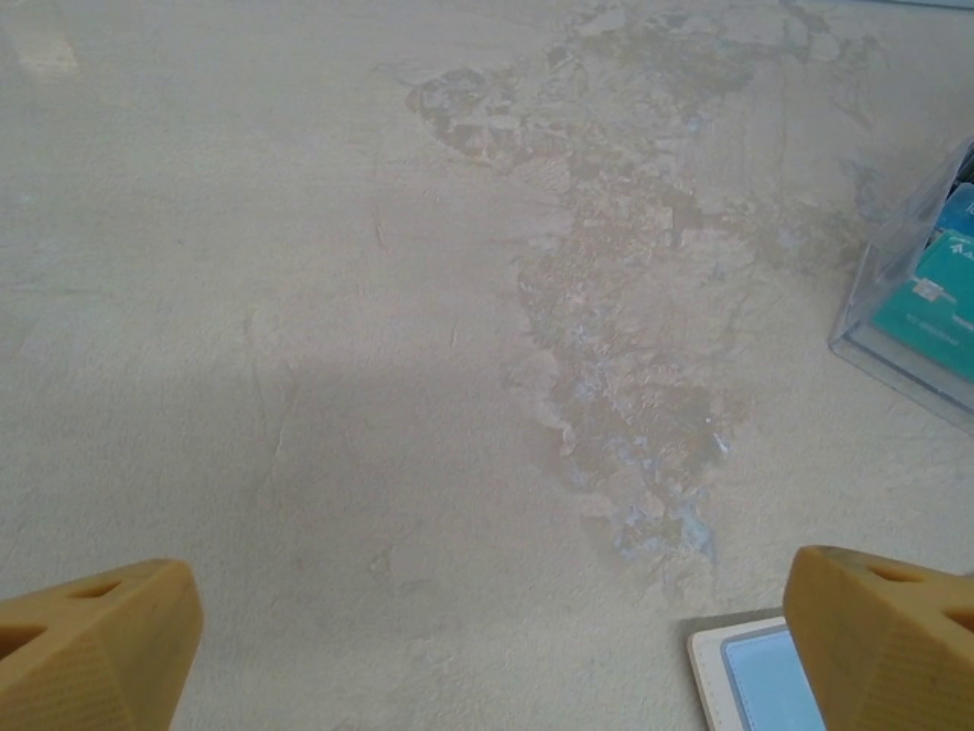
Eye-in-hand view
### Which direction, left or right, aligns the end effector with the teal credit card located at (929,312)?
right

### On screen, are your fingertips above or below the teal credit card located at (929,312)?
below

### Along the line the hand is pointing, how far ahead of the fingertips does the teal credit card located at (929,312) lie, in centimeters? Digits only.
20.3

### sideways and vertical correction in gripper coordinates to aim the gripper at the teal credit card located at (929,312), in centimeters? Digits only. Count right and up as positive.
[21.9, -3.3]

